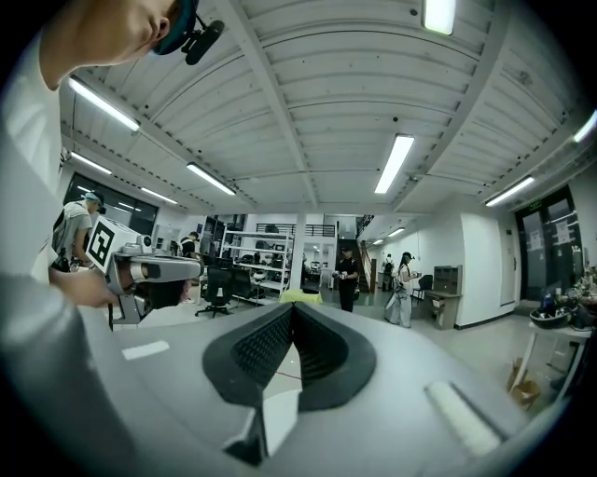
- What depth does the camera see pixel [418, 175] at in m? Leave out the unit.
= 1.69
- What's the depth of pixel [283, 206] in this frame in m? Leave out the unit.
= 4.12
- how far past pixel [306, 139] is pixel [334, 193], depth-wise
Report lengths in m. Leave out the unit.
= 1.40
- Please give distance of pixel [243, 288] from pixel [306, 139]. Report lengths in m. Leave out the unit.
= 2.96
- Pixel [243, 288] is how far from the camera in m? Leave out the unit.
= 2.76
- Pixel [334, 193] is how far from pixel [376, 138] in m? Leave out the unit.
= 1.68
